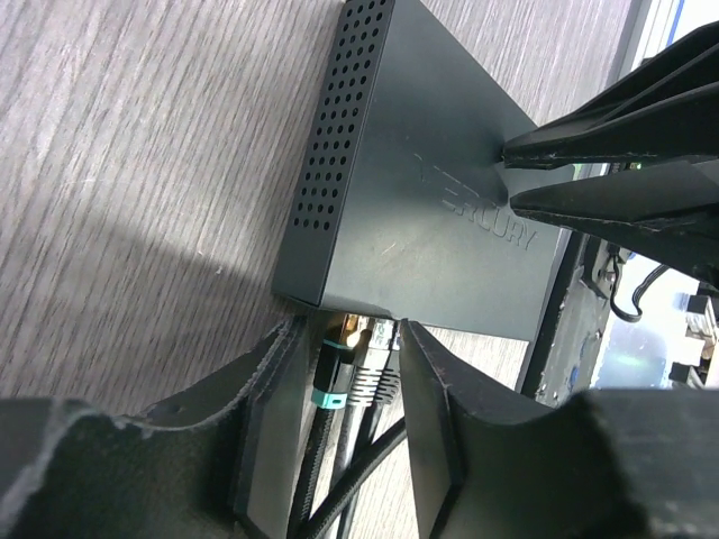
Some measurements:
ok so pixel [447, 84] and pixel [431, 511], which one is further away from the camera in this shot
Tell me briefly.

Pixel [447, 84] is deeper.

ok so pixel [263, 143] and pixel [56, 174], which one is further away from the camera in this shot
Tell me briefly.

Pixel [263, 143] is deeper.

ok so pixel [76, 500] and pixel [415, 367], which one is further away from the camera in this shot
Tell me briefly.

Pixel [415, 367] is deeper.

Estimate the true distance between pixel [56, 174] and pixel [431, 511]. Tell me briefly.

approx 10.7 cm

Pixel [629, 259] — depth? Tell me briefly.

I'd say 41.8 cm.

